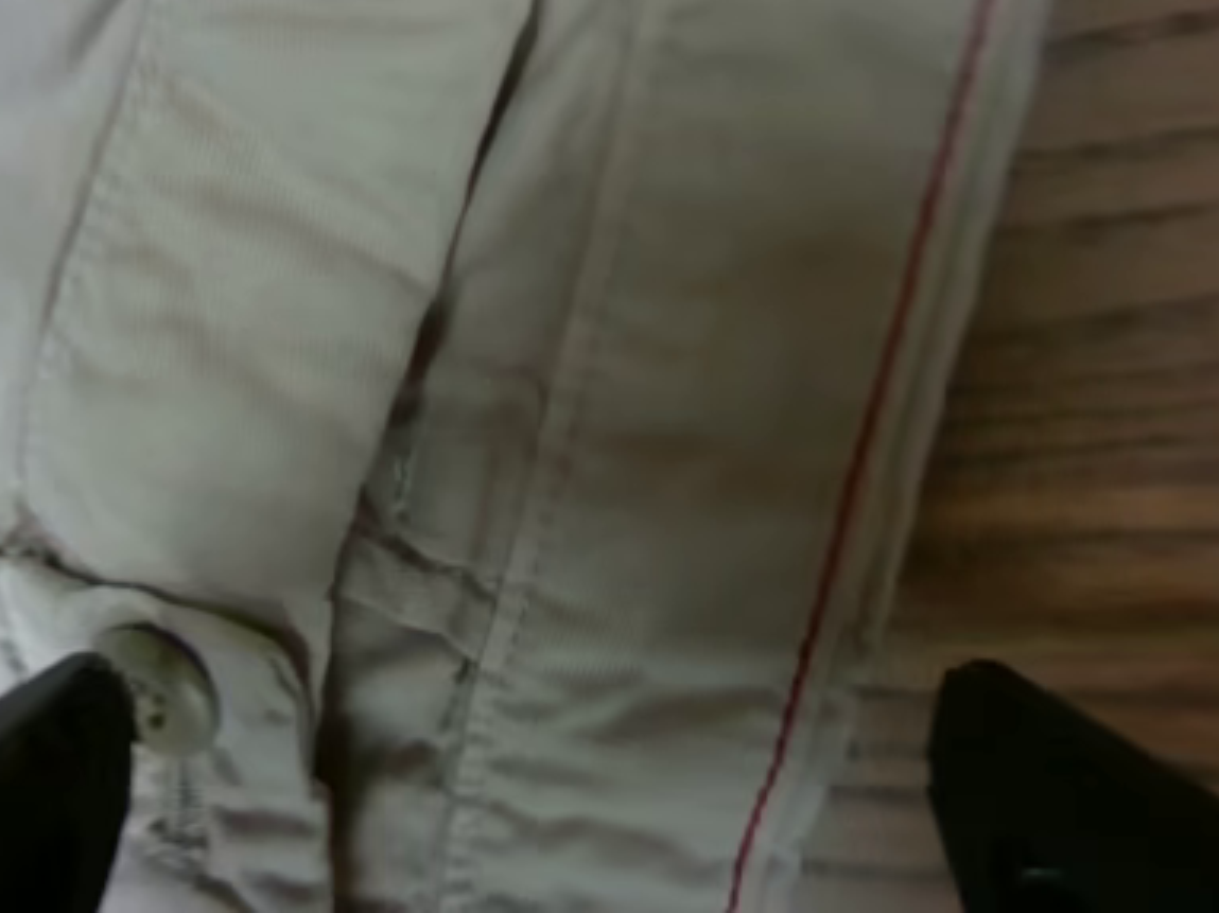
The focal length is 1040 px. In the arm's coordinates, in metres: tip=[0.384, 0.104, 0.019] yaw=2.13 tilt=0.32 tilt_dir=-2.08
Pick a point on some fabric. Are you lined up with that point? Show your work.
Fabric: at (259, 198)
Going straight down, the gripper lands at: (562, 606)
Error right in the image ≈ -0.038 m
Error up in the image ≈ 0.047 m
Image right, in the arm's axes = (cos(yaw), sin(yaw)) = (cos(2.13), sin(2.13)) = (-0.531, 0.848)
Image up, in the arm's axes = (-sin(yaw), cos(yaw)) = (-0.848, -0.531)
Move = error right * image right + error up * image up = -0.038 * (-0.531, 0.848) + 0.047 * (-0.848, -0.531) = (-0.020, -0.057) m
New position = tip + move = (0.384, 0.104) + (-0.020, -0.057) = (0.364, 0.047) m
Distance to move = sqrt((-0.020)^2 + (-0.057)^2) = 0.060 m
Lined up (within 0.02 m)? 0.060 >= 0.02, so no
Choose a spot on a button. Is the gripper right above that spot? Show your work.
Button: at (160, 669)
Going straight down, the gripper lands at: (562, 606)
Error right in the image ≈ -0.052 m
Error up in the image ≈ -0.013 m
Image right, in the arm's axes = (cos(yaw), sin(yaw)) = (cos(2.13), sin(2.13)) = (-0.531, 0.848)
Image up, in the arm's axes = (-sin(yaw), cos(yaw)) = (-0.848, -0.531)
Move = error right * image right + error up * image up = -0.052 * (-0.531, 0.848) + (-0.013) * (-0.848, -0.531) = (0.039, -0.037) m
New position = tip + move = (0.384, 0.104) + (0.039, -0.037) = (0.423, 0.067) m
Distance to move = sqrt(0.039^2 + (-0.037)^2) = 0.054 m
Lined up (within 0.02 m)? 0.054 >= 0.02, so no
